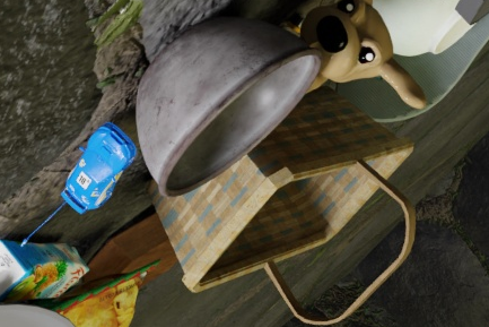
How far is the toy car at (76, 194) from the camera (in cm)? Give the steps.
Opposite edges: (106, 122), (28, 243)
Physical size ≈ 9.9 cm
Apparent size = √((106 − 28)² + (243 − 122)²) = 144 px
Focal length ≈ 1040 px
Distance from the camera = focal length × physical size ÷ apparent size = 1040 × 9.9 ÷ 144 = 71.5 cm
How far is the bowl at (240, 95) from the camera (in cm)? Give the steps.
Opposite edges: (157, 189), (312, 46)
Physical size ≈ 14.4 cm
Apparent size = √((312 − 157)² + (189 − 46)²) = 211 px
Distance from the camera = focal length × physical size ÷ apparent size = 1040 × 14.4 ÷ 211 = 71.0 cm
